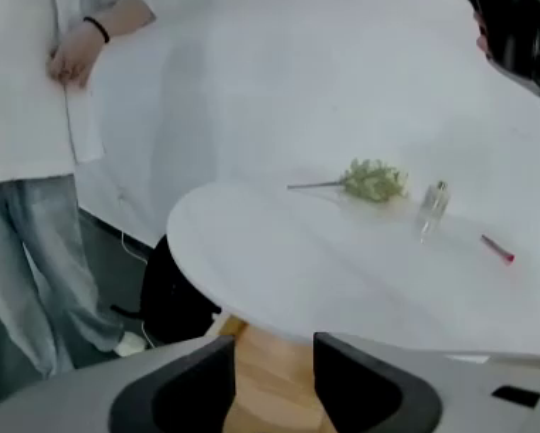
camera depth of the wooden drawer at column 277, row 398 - 29.3 centimetres
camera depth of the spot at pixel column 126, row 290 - 119.2 centimetres
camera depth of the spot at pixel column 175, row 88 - 83.4 centimetres
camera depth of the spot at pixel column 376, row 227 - 41.2 centimetres
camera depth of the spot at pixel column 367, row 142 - 61.0 centimetres
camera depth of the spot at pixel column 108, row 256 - 138.9 centimetres
